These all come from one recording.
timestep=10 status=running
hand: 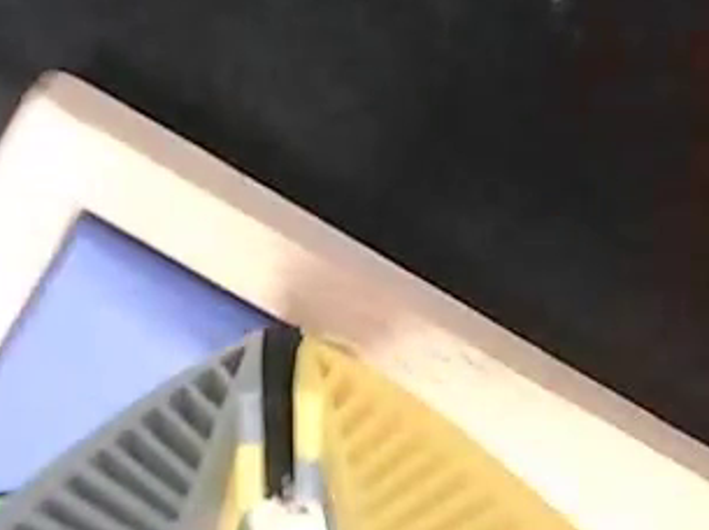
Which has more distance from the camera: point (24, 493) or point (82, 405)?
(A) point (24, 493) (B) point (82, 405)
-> B
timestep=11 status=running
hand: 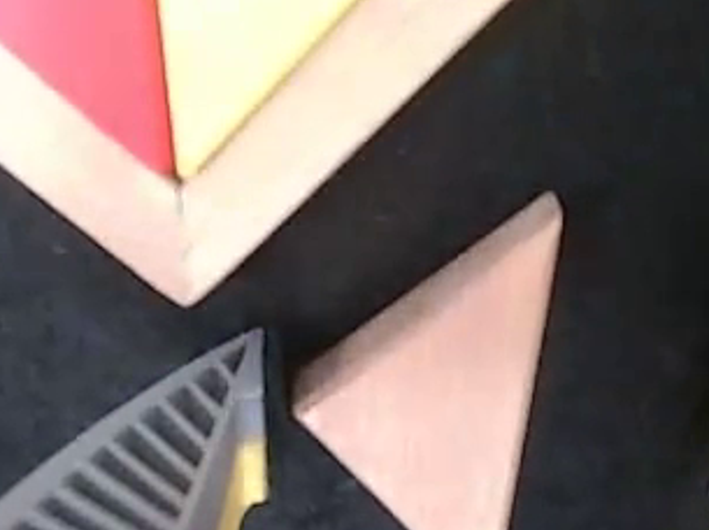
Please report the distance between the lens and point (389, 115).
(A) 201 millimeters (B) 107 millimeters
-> B
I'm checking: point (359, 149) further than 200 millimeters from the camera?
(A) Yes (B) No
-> B
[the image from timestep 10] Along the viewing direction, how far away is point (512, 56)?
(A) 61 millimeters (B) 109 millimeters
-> B
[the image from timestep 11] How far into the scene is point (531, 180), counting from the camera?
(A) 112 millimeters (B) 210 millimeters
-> A
